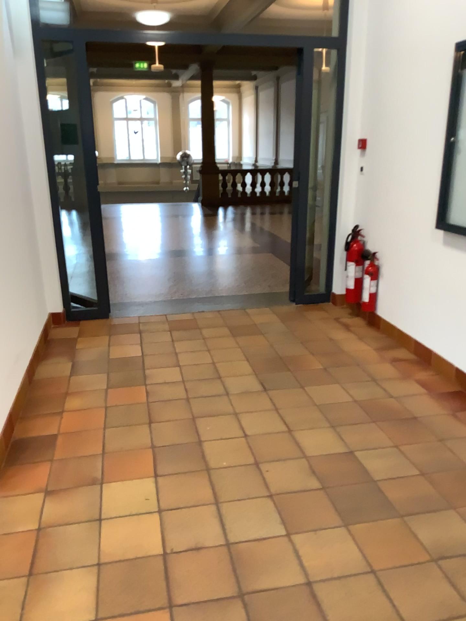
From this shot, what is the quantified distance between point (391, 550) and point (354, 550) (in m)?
0.14

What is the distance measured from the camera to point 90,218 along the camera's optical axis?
4395 mm

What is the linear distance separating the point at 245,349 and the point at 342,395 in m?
0.96

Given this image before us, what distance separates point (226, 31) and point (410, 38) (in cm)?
146

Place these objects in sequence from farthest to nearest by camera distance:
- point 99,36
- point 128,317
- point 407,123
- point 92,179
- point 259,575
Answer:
point 128,317
point 92,179
point 99,36
point 407,123
point 259,575

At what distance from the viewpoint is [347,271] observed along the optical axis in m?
4.66

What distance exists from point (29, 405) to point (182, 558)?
158cm

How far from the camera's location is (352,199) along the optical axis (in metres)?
4.72

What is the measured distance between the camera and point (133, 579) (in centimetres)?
186

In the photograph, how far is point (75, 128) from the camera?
4180 mm

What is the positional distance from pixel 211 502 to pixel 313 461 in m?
0.59

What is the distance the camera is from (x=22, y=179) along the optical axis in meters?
3.40

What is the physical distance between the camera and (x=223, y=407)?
121 inches

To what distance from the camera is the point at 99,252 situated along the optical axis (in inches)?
180

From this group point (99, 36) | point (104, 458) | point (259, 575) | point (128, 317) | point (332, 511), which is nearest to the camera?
point (259, 575)

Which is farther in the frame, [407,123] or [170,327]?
[170,327]

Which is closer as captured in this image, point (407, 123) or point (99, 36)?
point (407, 123)

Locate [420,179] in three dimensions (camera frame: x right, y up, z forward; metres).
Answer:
(1.33, 0.88, 3.61)

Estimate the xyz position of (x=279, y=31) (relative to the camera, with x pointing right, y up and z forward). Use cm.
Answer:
(40, 228, 428)

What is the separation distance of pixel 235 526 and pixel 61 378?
5.95 feet

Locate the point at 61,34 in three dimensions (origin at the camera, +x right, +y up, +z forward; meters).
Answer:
(-1.32, 2.08, 3.94)

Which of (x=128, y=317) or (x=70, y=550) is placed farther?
(x=128, y=317)

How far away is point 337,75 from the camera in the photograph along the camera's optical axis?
4.49 metres
